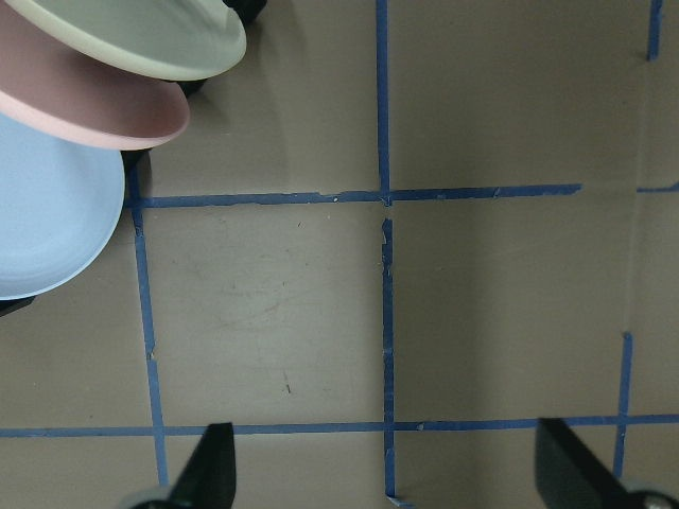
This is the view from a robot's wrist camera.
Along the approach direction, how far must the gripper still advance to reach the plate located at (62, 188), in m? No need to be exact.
0.30

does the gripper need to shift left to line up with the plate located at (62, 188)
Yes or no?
Yes

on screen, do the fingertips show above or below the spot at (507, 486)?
Above

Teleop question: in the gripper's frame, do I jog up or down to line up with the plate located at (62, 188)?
up

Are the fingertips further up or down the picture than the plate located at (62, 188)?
Down

